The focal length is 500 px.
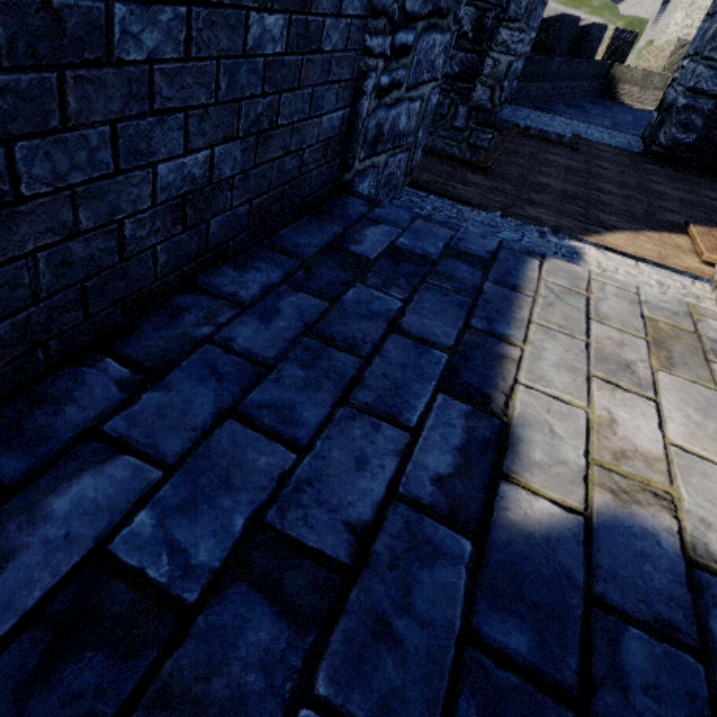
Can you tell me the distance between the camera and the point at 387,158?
3.96m

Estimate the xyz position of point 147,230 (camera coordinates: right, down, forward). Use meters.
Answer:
(-0.74, -0.45, 1.66)

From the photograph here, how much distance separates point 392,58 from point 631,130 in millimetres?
11603

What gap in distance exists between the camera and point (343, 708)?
1.01 m

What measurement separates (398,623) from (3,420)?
3.72ft

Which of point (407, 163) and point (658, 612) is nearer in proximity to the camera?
point (658, 612)

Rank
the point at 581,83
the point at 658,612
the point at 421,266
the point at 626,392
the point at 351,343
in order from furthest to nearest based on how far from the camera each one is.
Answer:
the point at 581,83, the point at 421,266, the point at 626,392, the point at 351,343, the point at 658,612

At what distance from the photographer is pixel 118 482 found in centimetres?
124

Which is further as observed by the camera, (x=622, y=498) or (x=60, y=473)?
(x=622, y=498)

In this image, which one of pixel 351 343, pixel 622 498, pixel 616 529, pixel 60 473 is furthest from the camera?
pixel 351 343

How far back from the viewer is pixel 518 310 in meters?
2.48

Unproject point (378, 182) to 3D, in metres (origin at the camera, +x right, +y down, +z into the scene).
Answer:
(0.15, -1.42, 3.98)

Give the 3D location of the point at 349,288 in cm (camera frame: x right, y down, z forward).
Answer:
(-5, -32, 227)

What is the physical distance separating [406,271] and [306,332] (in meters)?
0.87

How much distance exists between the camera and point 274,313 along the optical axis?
1.98 metres

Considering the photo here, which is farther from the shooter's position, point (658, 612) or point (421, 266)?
point (421, 266)

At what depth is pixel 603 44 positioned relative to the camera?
16465mm

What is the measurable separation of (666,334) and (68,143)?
2.74m

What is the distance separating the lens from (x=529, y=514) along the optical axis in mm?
1501

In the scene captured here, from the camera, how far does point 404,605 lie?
1.19 metres

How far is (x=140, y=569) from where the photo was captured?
1.10m

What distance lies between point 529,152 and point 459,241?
220 inches

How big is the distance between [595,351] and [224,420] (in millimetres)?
1684
